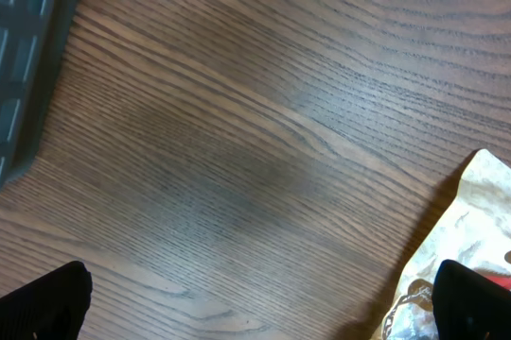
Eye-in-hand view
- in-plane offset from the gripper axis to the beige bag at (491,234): 150 mm to the right, 47 mm down
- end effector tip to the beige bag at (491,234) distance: 178 mm
